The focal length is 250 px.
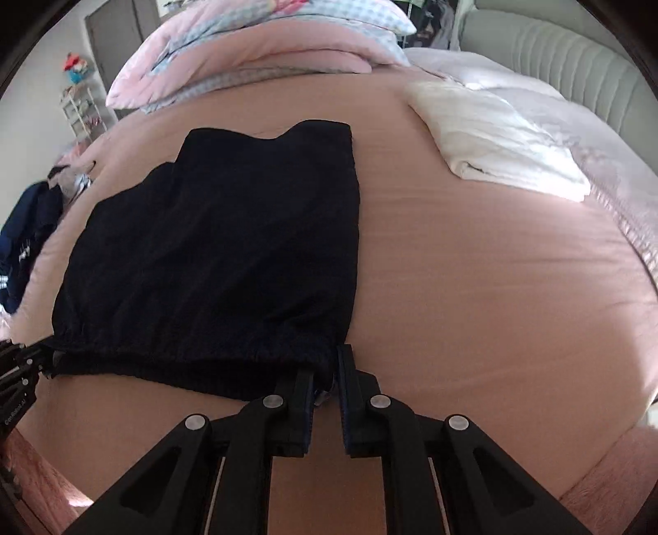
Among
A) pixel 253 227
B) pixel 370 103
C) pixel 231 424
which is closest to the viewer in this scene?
pixel 231 424

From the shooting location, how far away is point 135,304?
146mm

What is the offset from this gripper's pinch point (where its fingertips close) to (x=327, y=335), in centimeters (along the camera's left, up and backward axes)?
(0.3, 1.0, -0.4)

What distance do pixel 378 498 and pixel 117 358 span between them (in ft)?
0.623

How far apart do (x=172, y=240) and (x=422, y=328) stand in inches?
7.53

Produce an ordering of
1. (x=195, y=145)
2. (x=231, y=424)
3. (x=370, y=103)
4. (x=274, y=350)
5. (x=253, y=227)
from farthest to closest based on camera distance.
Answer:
(x=370, y=103), (x=195, y=145), (x=253, y=227), (x=274, y=350), (x=231, y=424)

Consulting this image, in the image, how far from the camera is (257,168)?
0.687 ft

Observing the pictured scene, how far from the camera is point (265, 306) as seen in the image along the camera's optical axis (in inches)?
5.59

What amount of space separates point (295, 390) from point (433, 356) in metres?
0.082

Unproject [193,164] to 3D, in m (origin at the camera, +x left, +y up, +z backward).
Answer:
(0.146, 0.129, -0.223)

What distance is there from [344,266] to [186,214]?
14.4cm

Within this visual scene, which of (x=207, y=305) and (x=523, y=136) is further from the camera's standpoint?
(x=523, y=136)

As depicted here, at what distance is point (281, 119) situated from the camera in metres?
0.314

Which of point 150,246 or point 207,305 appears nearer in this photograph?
point 207,305

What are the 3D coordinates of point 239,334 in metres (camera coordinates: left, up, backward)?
(0.050, -0.027, -0.132)

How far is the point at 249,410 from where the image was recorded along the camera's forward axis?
0.225ft

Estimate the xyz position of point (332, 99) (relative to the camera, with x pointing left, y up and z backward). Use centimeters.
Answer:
(-0.5, 31.5, -35.0)

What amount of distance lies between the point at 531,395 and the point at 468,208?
0.152 meters

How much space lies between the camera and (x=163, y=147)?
33.6 cm

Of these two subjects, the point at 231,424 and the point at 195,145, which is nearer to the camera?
the point at 231,424

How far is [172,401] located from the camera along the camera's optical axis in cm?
12.5

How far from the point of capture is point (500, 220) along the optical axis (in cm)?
17.5

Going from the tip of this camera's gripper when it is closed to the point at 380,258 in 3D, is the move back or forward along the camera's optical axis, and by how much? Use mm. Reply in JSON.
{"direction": "forward", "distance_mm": 35}

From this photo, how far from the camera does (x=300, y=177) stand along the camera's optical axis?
0.200 metres

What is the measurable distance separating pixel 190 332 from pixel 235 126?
34.6 centimetres

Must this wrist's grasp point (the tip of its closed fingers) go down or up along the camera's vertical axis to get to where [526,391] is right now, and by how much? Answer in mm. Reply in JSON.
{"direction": "down", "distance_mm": 27}

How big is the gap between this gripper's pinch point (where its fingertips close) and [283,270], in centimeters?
5.9
